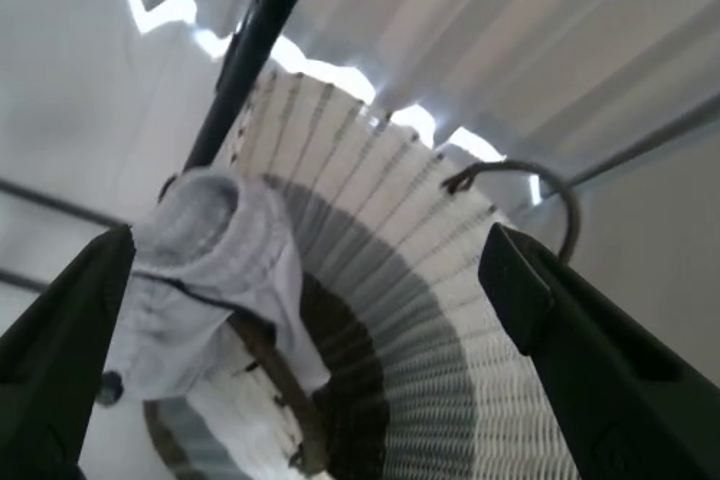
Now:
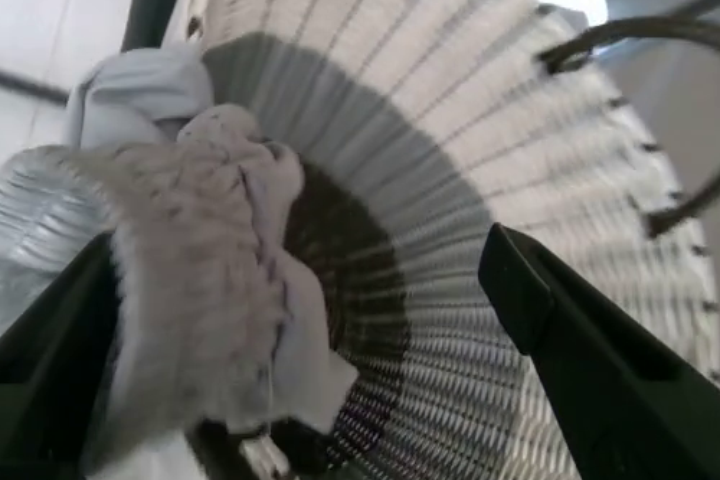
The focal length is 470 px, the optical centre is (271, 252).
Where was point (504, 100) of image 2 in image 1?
[429, 213]
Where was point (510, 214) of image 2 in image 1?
[449, 295]
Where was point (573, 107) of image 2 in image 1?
[470, 214]
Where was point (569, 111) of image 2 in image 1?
[468, 217]
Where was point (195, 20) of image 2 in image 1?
[235, 155]
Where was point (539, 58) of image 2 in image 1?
[443, 184]
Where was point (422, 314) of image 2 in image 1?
[398, 392]
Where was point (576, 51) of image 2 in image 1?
[463, 178]
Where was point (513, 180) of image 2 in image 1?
[446, 270]
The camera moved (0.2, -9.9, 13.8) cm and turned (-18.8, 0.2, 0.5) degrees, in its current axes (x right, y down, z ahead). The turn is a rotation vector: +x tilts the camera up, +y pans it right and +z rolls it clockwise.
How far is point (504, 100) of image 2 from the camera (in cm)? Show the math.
In image 1: (429, 213)
Lens distortion: small
With the camera's turn undone = (429, 213) rotated by (18.8, -0.2, -0.5) degrees = (440, 46)
Disparity in x = 440 − 504 = -64 px
Pixels from centre = 440 − 271 = 169 px
Depth = (focal length × move right − pixels from centre × move ahead) ÷ disparity = (470 × 0.2 − 169 × 13.8) ÷ (-64) = (94 − 2332.2) ÷ (-64) = -2238.2 ÷ (-64) = 35.0 cm
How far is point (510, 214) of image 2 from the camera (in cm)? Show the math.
In image 1: (449, 295)
Lens distortion: small
With the camera's turn undone = (449, 295) rotated by (18.8, -0.2, -0.5) degrees = (451, 137)
Disparity in y = 137 − 214 = -77 px
Pixels from centre = 137 − 252 = -115 px
Depth = (focal length × move down − pixels from centre × move ahead) ÷ disparity = (470 × (-9.9) − (-115) × 13.8) ÷ (-77) = (-4653 − (-1587)) ÷ (-77) = -3066 ÷ (-77) = 39.8 cm
